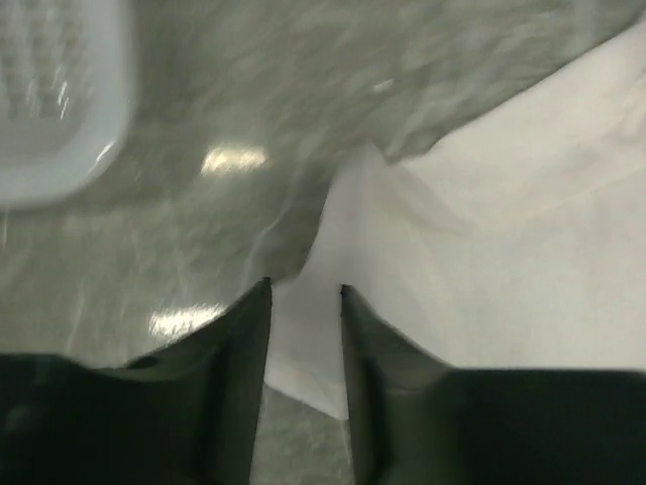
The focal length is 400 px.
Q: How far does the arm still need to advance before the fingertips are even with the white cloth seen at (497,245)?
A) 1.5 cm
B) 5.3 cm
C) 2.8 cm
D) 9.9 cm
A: D
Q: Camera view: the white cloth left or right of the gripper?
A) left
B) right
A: B
